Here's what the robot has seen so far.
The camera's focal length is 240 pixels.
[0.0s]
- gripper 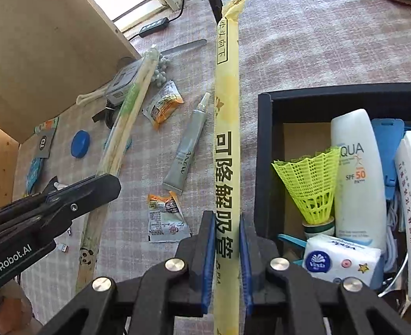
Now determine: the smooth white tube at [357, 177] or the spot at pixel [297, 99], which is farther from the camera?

spot at pixel [297, 99]

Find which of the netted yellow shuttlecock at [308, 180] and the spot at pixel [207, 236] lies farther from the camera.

netted yellow shuttlecock at [308, 180]

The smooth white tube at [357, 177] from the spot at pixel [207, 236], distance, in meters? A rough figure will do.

0.12

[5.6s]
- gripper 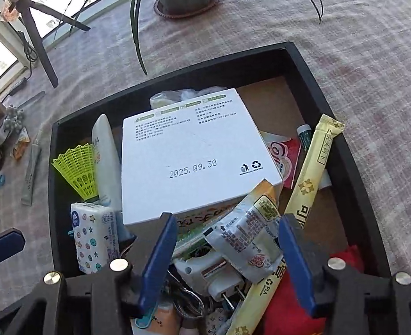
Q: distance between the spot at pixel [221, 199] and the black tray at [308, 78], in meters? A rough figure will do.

0.15

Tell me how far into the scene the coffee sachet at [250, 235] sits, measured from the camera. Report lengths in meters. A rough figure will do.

0.16

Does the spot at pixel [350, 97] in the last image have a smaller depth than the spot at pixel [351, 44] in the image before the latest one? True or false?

False

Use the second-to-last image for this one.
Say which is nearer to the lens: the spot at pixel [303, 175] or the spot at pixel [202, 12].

spot at pixel [303, 175]

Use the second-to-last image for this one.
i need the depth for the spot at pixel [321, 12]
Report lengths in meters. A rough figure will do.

0.24

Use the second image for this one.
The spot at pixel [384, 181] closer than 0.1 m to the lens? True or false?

False

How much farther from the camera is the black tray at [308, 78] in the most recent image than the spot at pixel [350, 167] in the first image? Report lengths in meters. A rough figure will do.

0.06

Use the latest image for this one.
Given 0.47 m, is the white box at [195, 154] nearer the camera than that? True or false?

True

